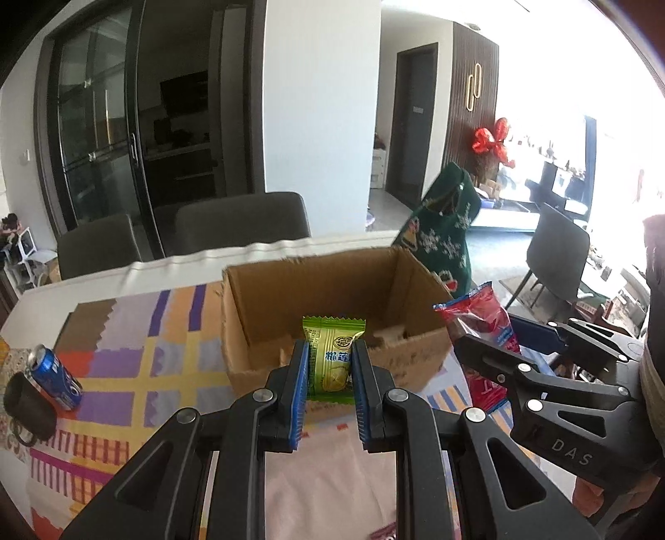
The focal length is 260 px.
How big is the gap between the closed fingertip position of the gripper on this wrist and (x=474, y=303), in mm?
98

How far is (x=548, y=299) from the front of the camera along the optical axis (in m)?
1.577

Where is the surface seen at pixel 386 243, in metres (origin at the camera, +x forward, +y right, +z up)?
(0.667, 0.152, 0.104)

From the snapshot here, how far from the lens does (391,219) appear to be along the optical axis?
8.664ft

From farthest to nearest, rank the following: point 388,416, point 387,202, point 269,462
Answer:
point 387,202 > point 269,462 > point 388,416

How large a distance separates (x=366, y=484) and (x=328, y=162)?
1.366 m

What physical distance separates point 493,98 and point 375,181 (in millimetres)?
2069

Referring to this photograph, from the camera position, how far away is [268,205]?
643 millimetres

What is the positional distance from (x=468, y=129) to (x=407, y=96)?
1207 millimetres

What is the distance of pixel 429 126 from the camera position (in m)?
2.333

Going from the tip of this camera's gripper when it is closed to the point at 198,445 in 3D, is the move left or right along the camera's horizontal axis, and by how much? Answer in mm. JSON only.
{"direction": "left", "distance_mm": 42}

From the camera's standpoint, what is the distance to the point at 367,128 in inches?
46.97

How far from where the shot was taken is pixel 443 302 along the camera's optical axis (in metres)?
0.267

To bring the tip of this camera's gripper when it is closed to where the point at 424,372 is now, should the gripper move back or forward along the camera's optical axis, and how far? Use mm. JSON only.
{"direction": "forward", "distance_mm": 139}

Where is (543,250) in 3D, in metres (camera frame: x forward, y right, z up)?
(1.031, 1.174, 0.175)

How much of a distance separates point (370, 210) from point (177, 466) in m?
2.963

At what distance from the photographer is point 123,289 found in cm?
46.6

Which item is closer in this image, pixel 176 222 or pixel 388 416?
pixel 388 416

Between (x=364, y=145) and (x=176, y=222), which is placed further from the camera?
(x=364, y=145)

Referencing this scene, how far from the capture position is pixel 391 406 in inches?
2.99

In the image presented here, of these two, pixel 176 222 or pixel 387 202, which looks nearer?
pixel 176 222

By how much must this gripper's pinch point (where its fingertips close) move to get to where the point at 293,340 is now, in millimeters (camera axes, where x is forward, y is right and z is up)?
(245, -54, -52)

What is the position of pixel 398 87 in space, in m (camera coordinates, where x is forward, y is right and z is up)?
(2.548, 0.903, 2.558)

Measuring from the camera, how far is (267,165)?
1.187 m

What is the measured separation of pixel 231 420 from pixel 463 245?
425 millimetres

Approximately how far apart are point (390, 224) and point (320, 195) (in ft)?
4.482

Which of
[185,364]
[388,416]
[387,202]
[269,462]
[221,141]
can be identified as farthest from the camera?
[387,202]
